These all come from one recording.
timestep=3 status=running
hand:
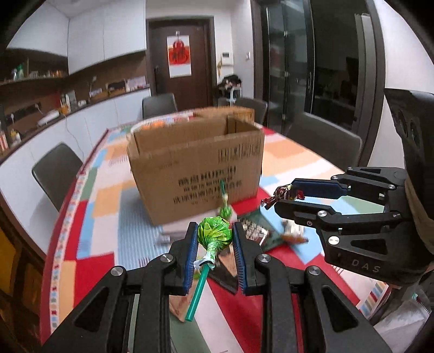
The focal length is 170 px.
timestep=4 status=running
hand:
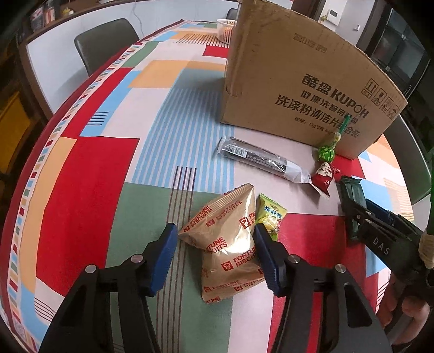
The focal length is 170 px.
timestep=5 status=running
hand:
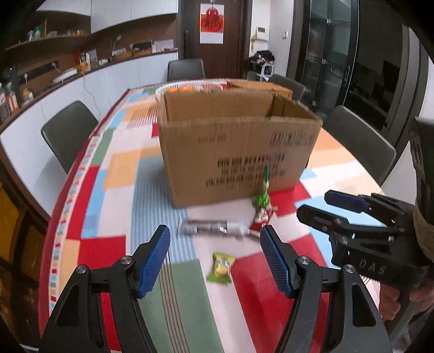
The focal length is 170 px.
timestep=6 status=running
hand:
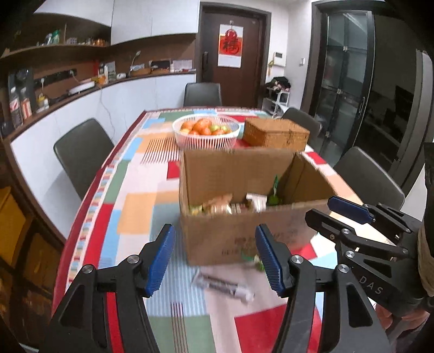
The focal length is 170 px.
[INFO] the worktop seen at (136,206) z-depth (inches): 14.5
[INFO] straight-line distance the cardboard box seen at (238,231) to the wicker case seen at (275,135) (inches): 17.9
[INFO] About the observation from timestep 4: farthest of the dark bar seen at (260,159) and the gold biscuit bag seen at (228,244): dark bar
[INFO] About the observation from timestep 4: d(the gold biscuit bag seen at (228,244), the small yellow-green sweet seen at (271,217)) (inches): 2.2
